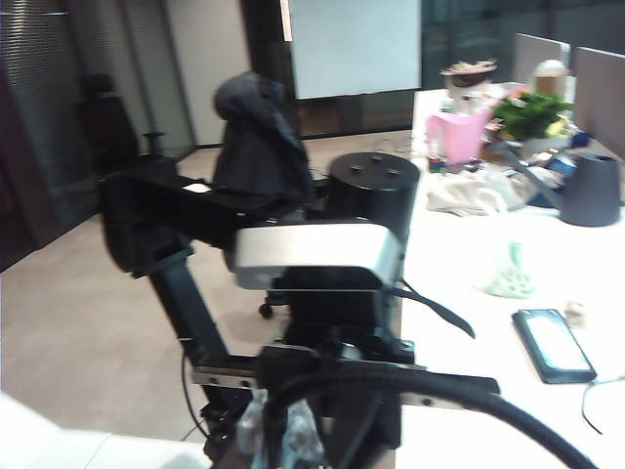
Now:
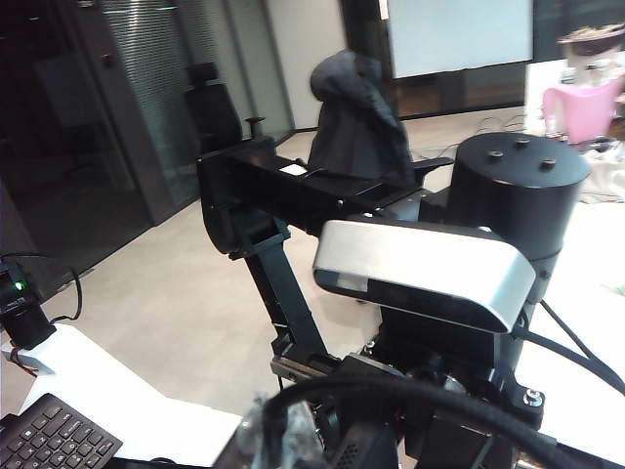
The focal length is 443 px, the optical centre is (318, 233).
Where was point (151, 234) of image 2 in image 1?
[34, 258]
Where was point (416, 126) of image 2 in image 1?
[317, 146]
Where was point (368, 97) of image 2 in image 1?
[272, 118]
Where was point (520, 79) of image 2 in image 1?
[410, 105]
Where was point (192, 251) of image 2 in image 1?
[85, 274]
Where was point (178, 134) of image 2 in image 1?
[67, 148]
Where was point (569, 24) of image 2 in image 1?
[452, 57]
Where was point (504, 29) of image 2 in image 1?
[395, 60]
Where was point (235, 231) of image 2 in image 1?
[138, 248]
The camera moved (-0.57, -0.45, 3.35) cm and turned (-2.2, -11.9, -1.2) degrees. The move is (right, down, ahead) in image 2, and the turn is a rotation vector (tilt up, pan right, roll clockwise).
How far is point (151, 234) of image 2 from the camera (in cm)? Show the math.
In image 1: (34, 258)
Lens distortion: small
Without the rotation = (34, 258) rotated by (2.2, 11.9, 1.2) degrees = (150, 235)
Shift in x = 150 - 151 = -1 px, too small to triangulate
Depth by eye ≈ 383.0 cm
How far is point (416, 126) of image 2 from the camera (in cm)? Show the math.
In image 1: (317, 146)
Lens distortion: small
Without the rotation = (317, 146) rotated by (2.2, 11.9, 1.2) degrees = (413, 127)
Shift in x = 413 - 416 = -3 px, too small to triangulate
Depth by eye ≈ 475.1 cm
